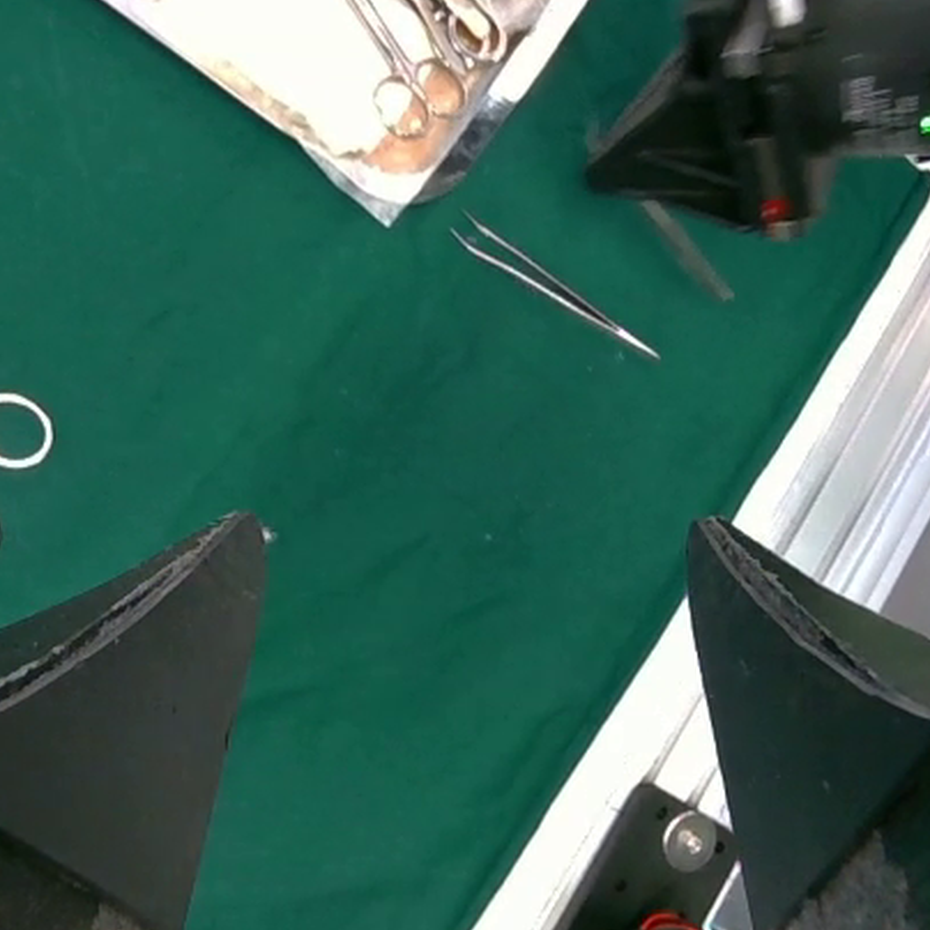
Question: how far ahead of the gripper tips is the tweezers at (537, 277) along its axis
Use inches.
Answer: 9.6 in

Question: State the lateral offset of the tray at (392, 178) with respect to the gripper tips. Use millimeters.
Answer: 50 mm left

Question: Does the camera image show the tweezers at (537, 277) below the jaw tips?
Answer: no

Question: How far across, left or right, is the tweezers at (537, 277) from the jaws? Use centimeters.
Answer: 1.5 cm right

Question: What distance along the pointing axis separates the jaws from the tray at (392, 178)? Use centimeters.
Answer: 25.3 cm

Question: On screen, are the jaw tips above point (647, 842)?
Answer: yes

